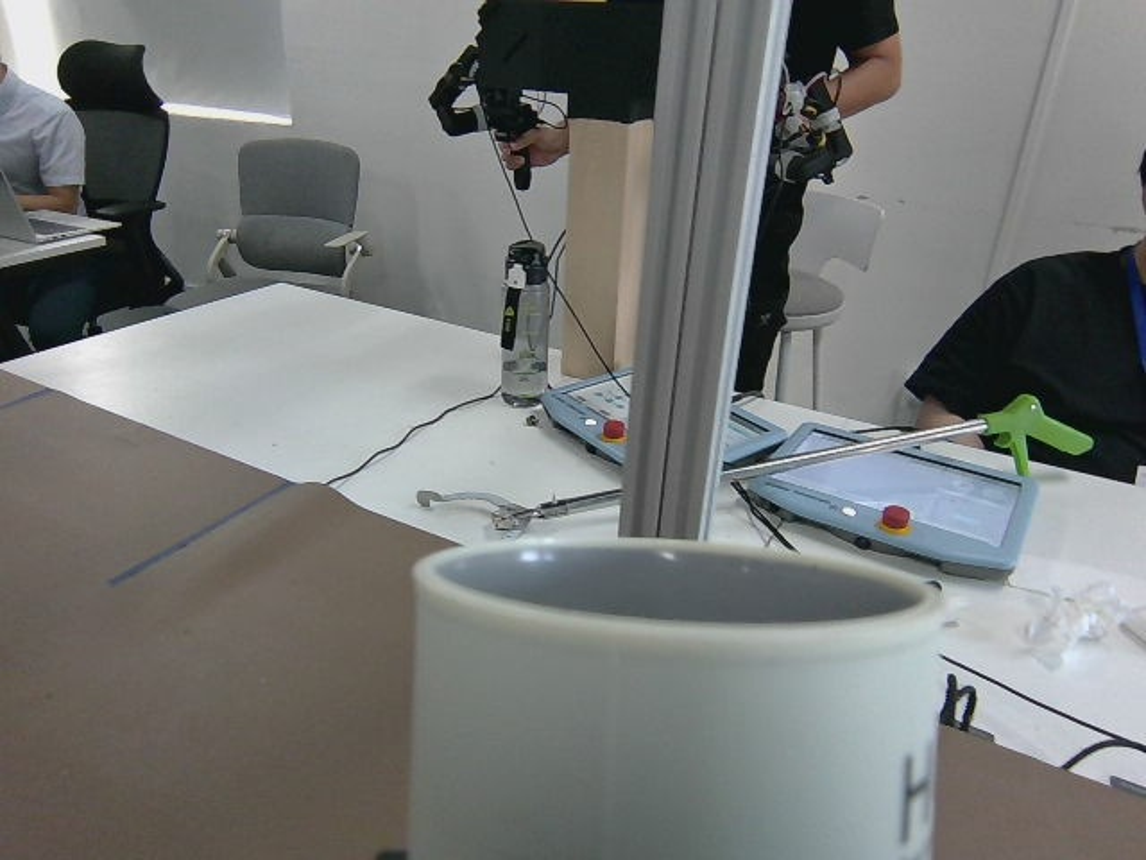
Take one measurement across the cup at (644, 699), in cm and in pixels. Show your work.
Actual span ≈ 7.6 cm
Edges: (414, 699), (937, 699)
Span in the image = 937 − 414 = 523 px
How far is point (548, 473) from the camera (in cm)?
105.8
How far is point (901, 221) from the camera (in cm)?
226.0
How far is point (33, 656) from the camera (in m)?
0.590
